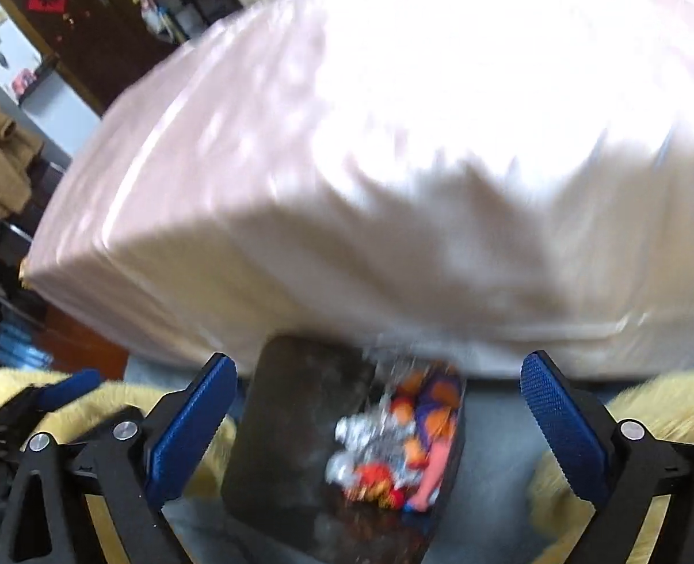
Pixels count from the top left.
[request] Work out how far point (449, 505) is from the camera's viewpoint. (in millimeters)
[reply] 381 millimeters.
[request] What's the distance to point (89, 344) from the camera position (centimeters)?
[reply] 121.7 centimeters.
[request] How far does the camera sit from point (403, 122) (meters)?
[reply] 0.161 meters.
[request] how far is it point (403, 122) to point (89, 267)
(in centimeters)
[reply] 34.1 centimeters.
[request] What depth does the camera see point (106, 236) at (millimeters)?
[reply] 267 millimeters.
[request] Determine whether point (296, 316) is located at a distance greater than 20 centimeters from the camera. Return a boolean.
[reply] True
